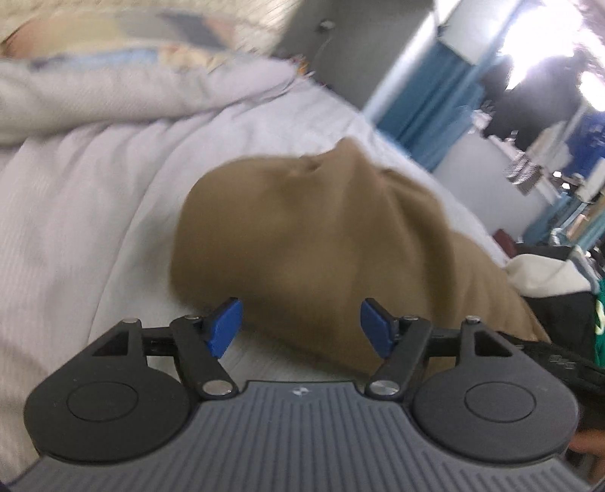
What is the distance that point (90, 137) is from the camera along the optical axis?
268 millimetres

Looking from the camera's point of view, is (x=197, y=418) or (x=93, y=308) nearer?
(x=197, y=418)

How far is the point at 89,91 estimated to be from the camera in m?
0.241

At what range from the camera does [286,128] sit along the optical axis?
0.601 metres

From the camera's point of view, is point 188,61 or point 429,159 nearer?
point 188,61

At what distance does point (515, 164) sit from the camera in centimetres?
179.5

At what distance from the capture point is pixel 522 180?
61.43 inches

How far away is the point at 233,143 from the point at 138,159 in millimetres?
187

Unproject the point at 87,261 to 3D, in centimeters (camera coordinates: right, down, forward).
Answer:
(-18.4, 2.2, 18.4)

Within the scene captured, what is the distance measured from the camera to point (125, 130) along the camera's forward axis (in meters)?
0.314

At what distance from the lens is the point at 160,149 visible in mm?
328

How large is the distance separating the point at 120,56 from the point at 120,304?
362 mm

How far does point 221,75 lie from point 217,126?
0.380 feet

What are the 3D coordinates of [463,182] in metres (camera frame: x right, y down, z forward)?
(1.415, -0.479, 2.262)

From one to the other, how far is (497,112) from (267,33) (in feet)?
4.091

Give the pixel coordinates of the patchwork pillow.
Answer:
[125, 41]

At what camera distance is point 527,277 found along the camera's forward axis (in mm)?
551

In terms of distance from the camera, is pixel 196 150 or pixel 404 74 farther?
pixel 404 74
